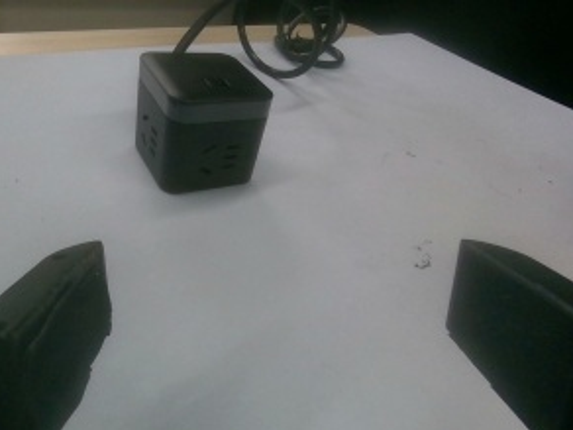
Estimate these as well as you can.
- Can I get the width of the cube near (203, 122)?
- 7.4 centimetres
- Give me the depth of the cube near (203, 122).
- 21.4 centimetres
